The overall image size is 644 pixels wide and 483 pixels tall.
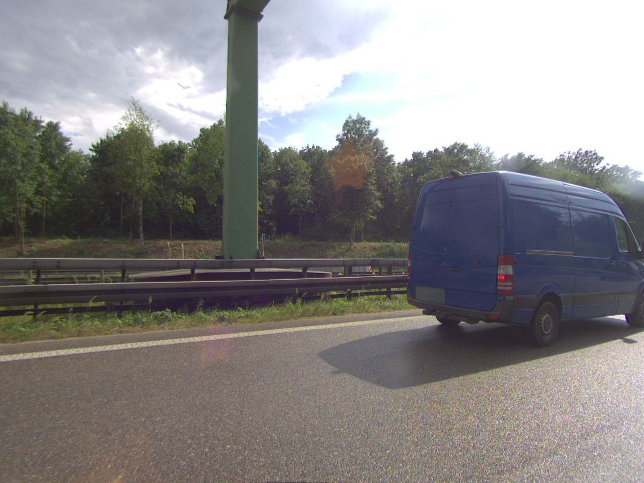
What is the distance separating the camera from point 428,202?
6.30 meters

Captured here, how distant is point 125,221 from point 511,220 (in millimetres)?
61043

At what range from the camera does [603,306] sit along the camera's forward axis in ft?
24.8

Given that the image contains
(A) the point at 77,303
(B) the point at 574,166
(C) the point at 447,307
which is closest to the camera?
(C) the point at 447,307

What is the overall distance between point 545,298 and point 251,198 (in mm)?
6228

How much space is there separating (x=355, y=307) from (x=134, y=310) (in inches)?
183

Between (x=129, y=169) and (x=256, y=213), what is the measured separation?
3988 cm

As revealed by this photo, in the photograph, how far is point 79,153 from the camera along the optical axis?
5920cm

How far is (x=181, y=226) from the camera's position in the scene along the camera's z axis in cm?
7135

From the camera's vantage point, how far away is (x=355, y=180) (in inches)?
1990

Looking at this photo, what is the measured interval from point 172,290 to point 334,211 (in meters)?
42.5

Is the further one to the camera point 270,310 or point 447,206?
point 270,310

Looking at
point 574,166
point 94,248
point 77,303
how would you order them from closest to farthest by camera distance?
point 77,303 < point 94,248 < point 574,166

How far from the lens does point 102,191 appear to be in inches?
2248

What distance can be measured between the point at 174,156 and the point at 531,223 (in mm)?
49492

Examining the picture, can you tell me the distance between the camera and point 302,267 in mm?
9330

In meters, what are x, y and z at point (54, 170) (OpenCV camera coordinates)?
(-38.68, -9.83, 55.35)

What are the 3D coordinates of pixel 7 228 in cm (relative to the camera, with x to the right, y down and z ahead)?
(-4463, -179, 5369)

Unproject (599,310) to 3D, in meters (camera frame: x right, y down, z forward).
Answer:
(5.08, 1.22, 7.57)

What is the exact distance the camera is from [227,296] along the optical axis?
8.38 meters

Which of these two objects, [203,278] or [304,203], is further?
[304,203]

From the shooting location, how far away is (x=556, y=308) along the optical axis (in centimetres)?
658

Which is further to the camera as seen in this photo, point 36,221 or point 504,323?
point 36,221
